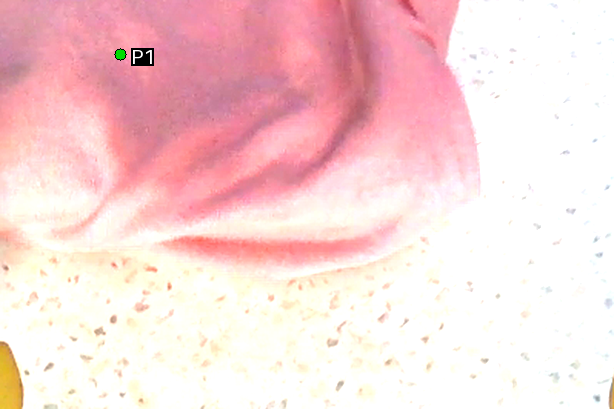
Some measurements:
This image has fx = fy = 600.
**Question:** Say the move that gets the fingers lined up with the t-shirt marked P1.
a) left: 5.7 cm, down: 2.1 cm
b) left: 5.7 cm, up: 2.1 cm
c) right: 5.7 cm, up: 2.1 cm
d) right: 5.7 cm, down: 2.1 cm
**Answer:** b

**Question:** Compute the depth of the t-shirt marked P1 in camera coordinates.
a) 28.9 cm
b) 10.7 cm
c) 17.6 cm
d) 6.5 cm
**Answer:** c

